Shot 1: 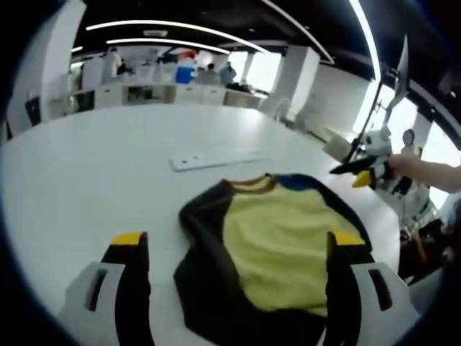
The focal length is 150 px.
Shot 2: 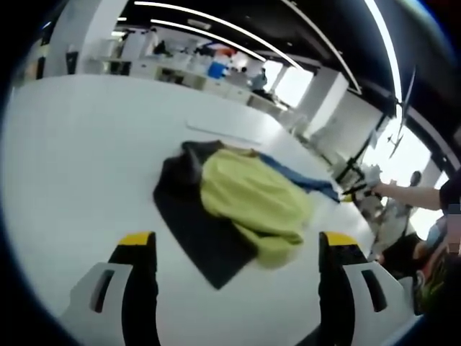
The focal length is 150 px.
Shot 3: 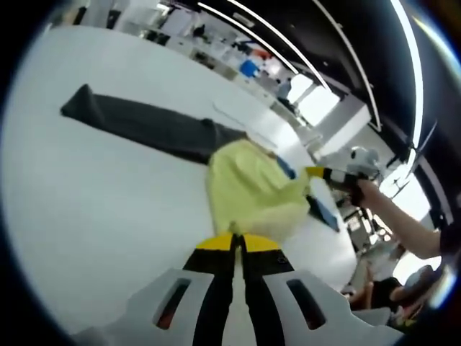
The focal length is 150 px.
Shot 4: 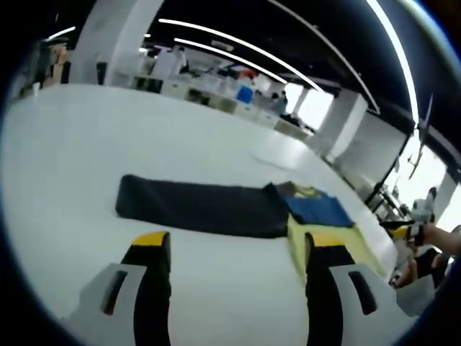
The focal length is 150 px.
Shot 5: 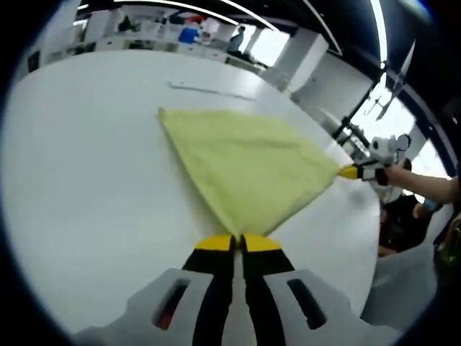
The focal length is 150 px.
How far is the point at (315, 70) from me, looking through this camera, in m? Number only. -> 3.56
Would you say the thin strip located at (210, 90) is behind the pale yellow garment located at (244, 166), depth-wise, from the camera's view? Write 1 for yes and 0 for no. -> 1
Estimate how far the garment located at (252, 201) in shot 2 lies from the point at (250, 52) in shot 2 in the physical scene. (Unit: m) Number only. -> 6.78
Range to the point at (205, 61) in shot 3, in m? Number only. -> 3.59
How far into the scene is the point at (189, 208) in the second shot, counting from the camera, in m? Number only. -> 0.23
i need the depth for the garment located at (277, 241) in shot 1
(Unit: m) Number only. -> 0.21
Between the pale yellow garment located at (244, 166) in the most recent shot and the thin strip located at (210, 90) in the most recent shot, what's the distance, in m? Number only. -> 0.27
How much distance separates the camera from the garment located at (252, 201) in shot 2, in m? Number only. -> 0.27
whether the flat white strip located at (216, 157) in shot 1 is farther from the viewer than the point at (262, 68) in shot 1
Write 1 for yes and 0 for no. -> 0
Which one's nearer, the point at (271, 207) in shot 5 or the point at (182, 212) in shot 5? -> point at (182, 212) in shot 5
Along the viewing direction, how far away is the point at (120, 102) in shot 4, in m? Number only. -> 0.49
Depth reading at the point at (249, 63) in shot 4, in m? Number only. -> 5.07
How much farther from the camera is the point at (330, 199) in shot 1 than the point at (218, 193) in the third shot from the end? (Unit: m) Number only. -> 0.06
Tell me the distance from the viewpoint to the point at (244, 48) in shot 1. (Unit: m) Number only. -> 4.72
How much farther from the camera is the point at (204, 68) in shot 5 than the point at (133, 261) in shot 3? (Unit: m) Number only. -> 0.42
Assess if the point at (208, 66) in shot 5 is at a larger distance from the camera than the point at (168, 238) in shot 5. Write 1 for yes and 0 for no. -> 1
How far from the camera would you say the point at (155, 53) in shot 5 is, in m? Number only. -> 0.52
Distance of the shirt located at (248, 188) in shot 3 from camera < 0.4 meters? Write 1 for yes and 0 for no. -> 1
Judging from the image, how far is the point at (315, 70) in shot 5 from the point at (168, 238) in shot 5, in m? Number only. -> 5.30
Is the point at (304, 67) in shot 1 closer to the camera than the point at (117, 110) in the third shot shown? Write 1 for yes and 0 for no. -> 0
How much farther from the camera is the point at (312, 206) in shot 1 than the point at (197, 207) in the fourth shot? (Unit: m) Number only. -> 0.05
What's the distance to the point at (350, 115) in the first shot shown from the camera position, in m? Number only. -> 3.16
